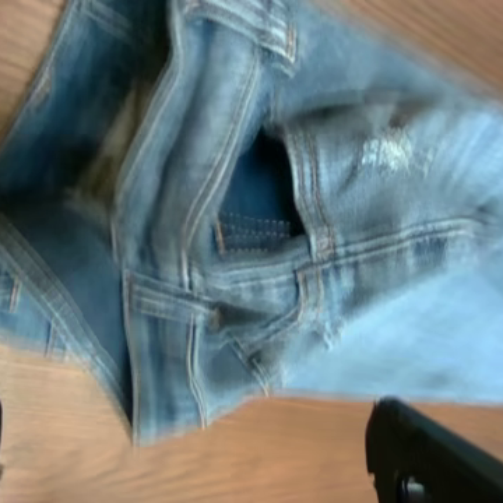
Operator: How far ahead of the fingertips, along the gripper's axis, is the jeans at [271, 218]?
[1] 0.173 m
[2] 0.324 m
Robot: 1
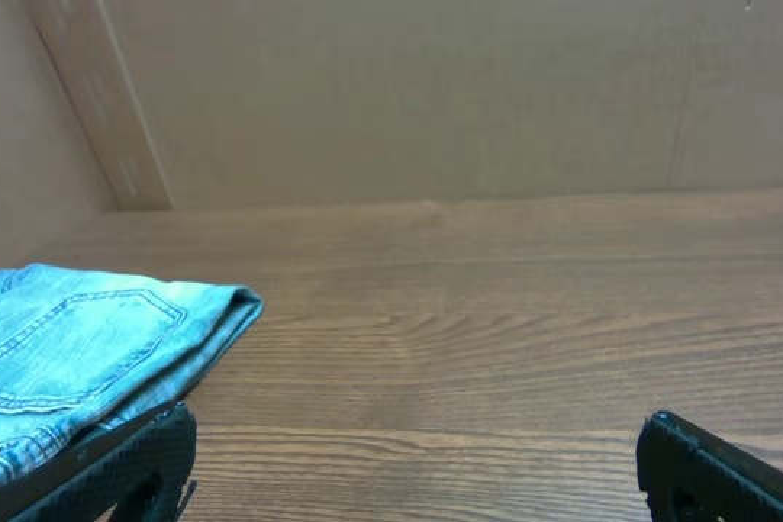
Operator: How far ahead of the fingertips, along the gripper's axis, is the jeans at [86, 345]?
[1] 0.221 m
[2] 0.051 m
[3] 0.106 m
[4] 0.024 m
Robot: 1
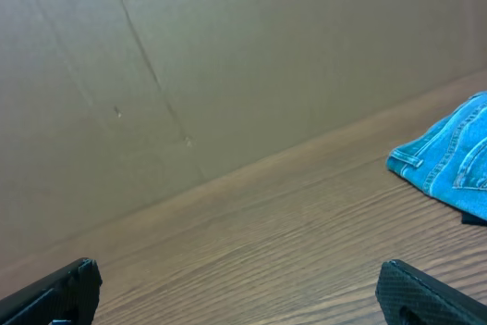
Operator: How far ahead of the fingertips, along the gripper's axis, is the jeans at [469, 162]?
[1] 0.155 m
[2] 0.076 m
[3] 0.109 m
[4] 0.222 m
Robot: 4
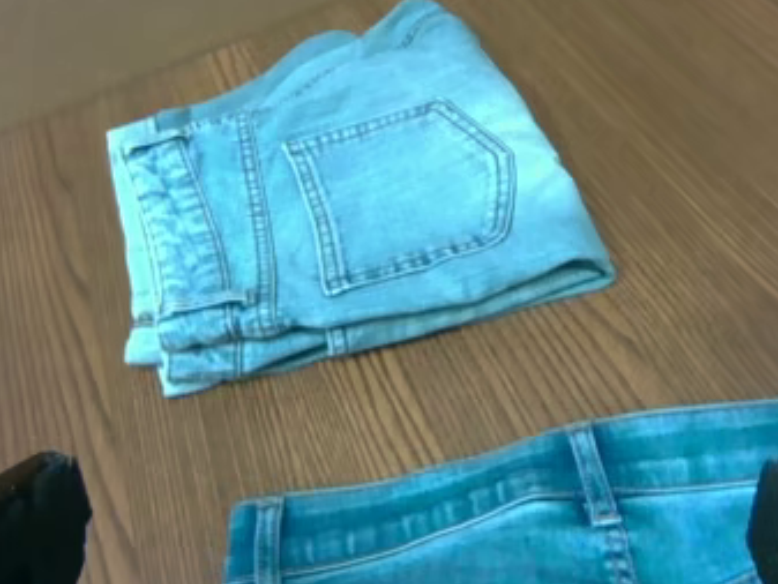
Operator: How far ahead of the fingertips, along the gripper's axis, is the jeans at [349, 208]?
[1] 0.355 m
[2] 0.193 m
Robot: 1
